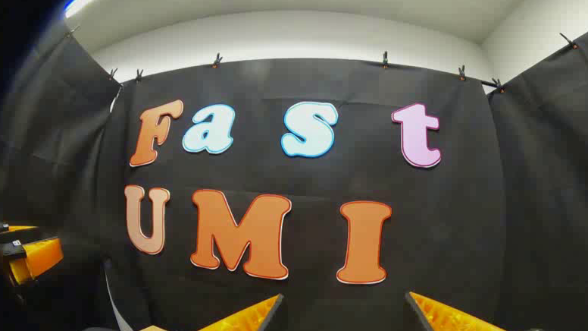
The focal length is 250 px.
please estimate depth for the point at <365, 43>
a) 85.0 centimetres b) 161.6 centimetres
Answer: b) 161.6 centimetres
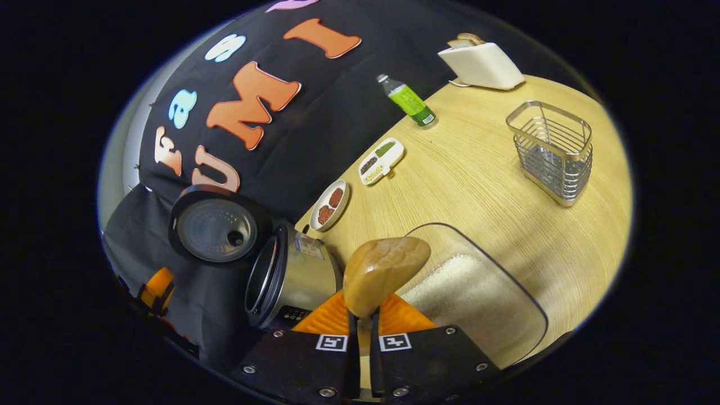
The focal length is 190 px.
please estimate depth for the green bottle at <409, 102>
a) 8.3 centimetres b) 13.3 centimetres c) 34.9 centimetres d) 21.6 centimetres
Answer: c) 34.9 centimetres
